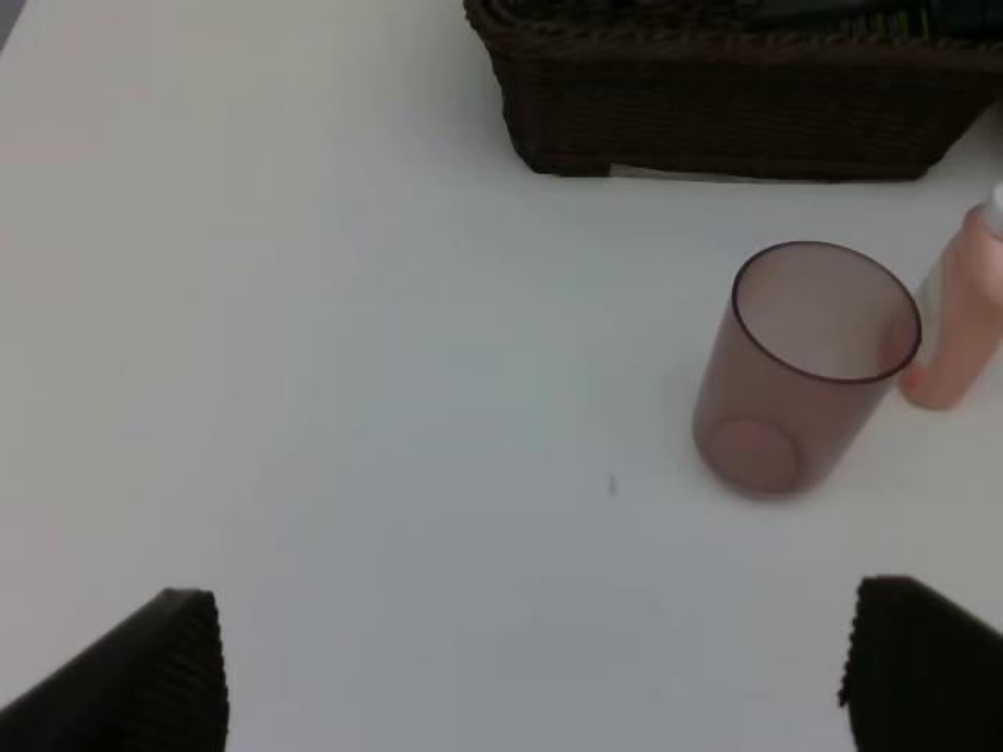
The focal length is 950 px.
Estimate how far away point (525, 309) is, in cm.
50.1
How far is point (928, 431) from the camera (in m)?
0.463
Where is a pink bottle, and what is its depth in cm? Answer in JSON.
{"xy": [959, 298], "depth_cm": 42.6}
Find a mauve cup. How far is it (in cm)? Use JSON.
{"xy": [820, 329], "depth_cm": 41.2}
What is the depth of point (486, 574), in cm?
40.7
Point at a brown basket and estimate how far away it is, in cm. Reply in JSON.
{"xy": [660, 85], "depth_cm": 48.8}
